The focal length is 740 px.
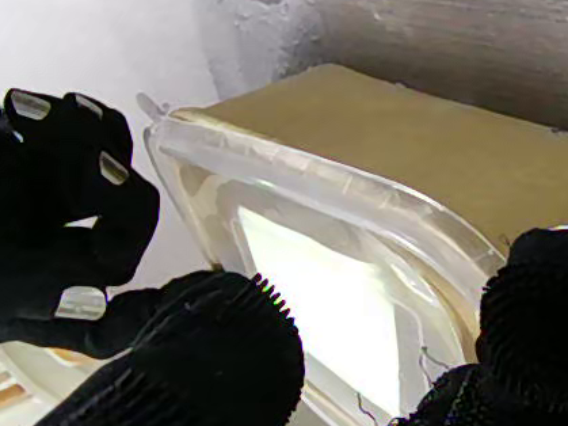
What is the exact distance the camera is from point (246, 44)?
0.999 ft

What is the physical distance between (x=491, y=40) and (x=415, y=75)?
3.8 centimetres

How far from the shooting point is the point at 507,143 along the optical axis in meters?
0.179

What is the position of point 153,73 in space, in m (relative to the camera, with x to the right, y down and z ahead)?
(-0.064, -0.071, 0.404)

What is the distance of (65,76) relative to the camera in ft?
1.753

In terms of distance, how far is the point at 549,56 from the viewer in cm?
17.5

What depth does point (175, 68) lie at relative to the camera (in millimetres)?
376

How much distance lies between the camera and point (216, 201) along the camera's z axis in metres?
0.259

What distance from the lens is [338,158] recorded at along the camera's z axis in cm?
18.7

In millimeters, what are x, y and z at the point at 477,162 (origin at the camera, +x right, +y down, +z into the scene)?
(47, -12, 173)

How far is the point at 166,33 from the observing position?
14.26 inches

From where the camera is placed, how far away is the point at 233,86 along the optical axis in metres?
0.335

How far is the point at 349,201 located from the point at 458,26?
0.198 feet

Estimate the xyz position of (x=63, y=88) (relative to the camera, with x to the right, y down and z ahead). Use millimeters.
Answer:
(-149, -86, 558)
